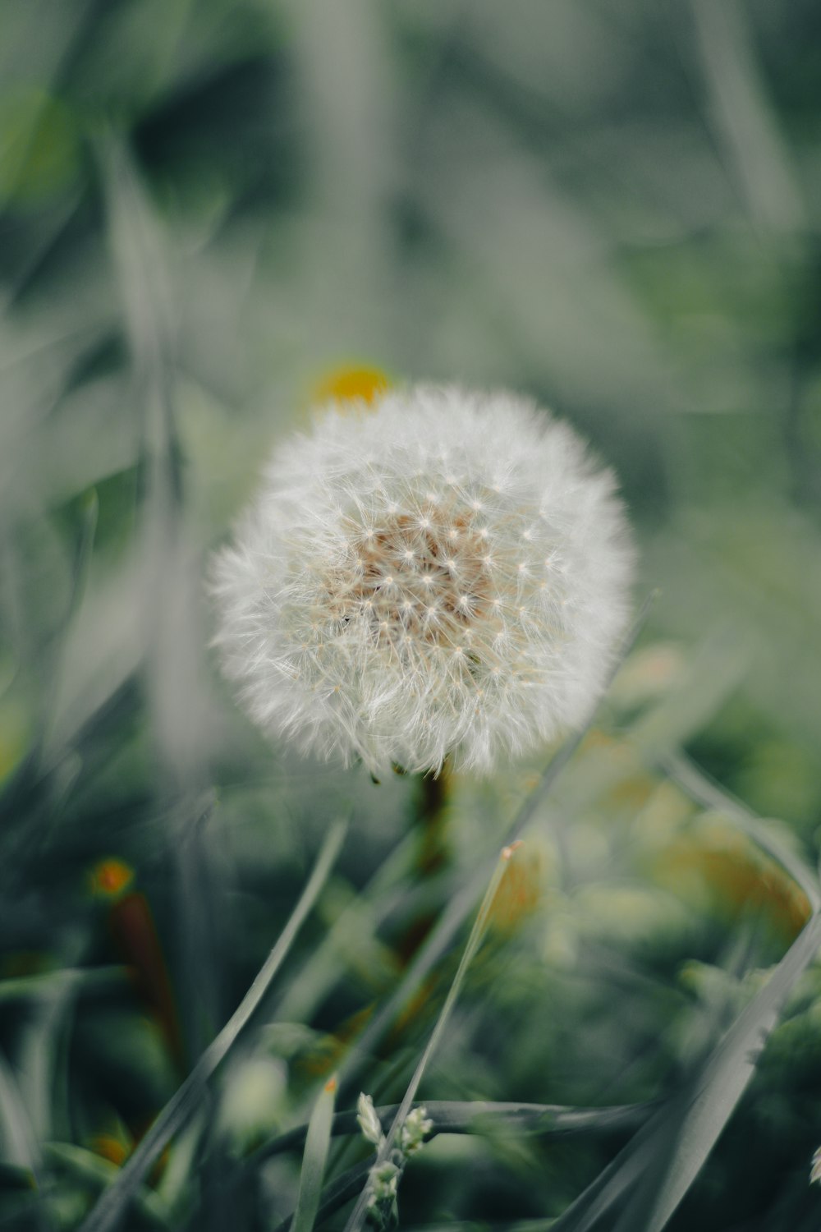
So how far away from us is the white dandelion puff at (427, 581) in this picture (cm)? Digits only. -> 11.2
Is the camera closer to the spot at (417, 472) than to the spot at (80, 867)? Yes or no? -> Yes.
Compute the depth of the spot at (668, 976) in camera coordinates. (Unit: cm) Digits only. -> 15.0
Give me the depth of the spot at (422, 604). (Unit: cm) Digits only. -> 11.2
